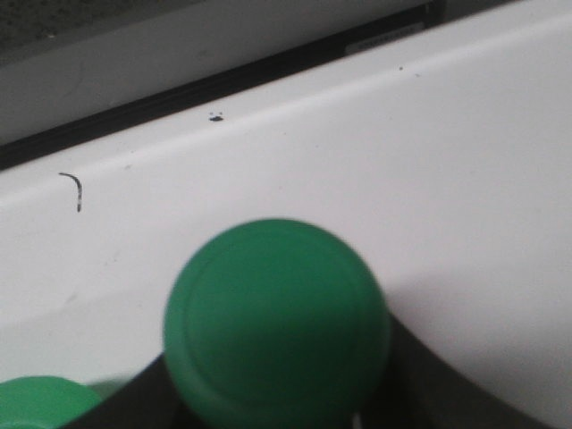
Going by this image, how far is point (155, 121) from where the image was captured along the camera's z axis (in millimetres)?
214

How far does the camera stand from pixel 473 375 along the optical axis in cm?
12.9

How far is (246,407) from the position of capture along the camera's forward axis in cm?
6.4

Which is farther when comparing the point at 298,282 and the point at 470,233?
the point at 470,233

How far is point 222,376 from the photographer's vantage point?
6.7cm

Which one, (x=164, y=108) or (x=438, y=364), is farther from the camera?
(x=164, y=108)

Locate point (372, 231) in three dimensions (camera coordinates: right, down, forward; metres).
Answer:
(0.032, 0.010, 0.159)

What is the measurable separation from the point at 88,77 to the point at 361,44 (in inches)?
4.98

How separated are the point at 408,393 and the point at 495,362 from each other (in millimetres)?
76

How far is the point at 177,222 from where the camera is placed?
17.8 cm

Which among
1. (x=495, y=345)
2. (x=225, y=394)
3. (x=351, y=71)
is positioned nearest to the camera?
(x=225, y=394)

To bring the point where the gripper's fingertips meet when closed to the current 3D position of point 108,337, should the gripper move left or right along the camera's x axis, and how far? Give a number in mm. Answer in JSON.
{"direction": "left", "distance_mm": 64}

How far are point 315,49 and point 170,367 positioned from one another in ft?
0.579

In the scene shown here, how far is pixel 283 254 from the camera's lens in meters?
0.076

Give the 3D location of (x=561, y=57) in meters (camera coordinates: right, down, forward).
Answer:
(0.115, -0.061, 0.183)

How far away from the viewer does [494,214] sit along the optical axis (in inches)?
6.03

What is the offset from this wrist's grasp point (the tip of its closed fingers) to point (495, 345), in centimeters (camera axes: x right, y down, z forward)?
(6.0, 1.0, 1.5)

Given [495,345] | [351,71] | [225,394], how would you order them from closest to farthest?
[225,394], [495,345], [351,71]

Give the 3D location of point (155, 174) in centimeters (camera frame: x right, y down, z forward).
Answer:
(-5.7, -1.3, 19.5)

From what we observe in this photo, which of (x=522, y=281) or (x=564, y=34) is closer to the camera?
(x=522, y=281)

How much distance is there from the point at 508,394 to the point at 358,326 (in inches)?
3.28

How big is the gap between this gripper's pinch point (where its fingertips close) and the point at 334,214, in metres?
0.059

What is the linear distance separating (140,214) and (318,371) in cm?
13.7

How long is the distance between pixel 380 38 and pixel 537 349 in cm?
15.1

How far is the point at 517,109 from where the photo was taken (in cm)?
17.4

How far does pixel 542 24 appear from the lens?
0.638 feet

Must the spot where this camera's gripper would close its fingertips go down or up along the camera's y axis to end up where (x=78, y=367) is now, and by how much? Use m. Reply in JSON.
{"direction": "down", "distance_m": 0.023}
